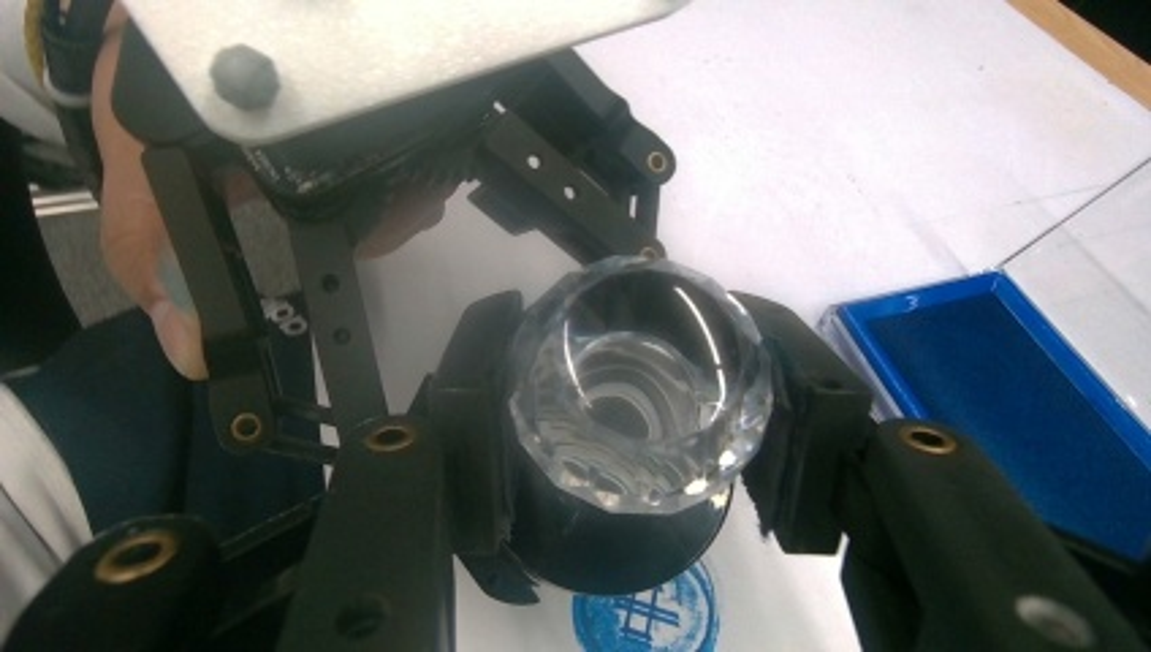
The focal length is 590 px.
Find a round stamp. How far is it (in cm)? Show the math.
Location: (661, 618)
Edge pixels: (574, 607), (715, 607)
Span in pixels = 715 - 574 = 141 px
Actual span ≈ 4.3 cm
Depth = focal length · actual span / span in pixels = 590 · 4.3 / 141 = 18.0 cm
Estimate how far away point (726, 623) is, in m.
0.18
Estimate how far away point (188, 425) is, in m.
0.24
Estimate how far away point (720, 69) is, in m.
0.35
